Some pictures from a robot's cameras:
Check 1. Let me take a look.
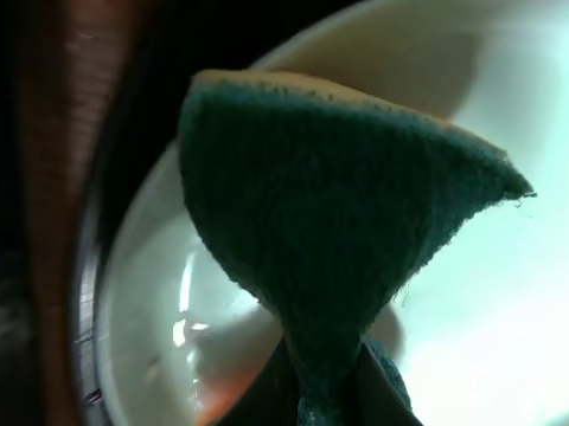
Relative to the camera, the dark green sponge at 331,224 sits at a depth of 6.8 centimetres.
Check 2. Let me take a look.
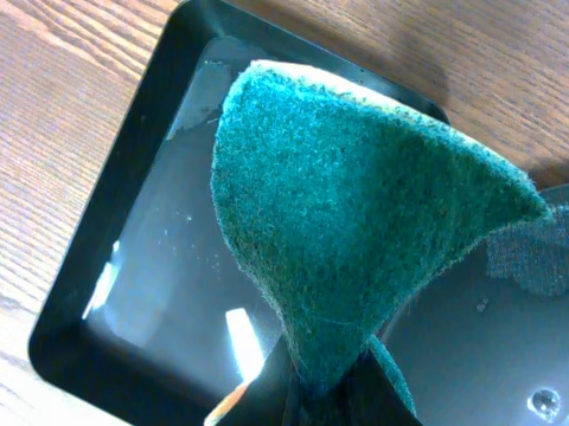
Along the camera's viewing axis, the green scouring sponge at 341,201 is 6.8 centimetres out.
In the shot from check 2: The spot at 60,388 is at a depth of 26.6 centimetres.
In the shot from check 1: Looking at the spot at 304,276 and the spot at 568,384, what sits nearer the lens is the spot at 304,276.
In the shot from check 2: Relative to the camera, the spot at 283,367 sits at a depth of 7.2 centimetres.
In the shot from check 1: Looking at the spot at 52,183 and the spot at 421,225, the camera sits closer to the spot at 421,225.
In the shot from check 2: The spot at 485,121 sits 25.7 centimetres from the camera.
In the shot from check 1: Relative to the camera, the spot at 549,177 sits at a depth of 10.0 centimetres.
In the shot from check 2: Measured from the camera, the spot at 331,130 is 7.0 centimetres away.
